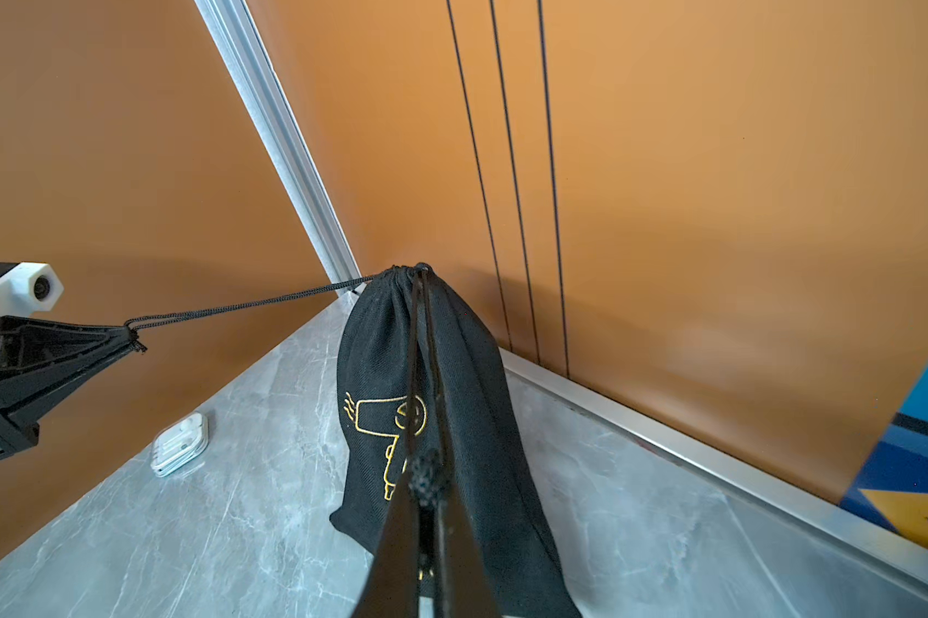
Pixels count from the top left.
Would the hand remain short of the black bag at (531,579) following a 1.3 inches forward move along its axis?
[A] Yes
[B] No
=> [A]
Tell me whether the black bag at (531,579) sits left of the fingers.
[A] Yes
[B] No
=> [B]
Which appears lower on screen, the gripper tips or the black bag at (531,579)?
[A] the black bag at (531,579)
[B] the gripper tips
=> [A]
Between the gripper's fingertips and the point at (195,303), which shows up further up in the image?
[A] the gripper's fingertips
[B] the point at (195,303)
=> [B]
